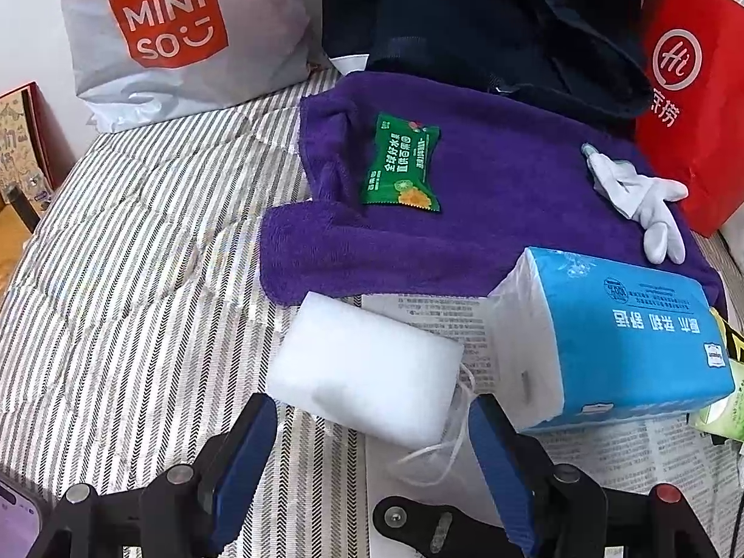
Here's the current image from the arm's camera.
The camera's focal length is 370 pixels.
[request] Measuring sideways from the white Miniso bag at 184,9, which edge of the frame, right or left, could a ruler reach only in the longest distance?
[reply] Right
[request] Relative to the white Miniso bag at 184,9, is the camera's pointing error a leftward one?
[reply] No
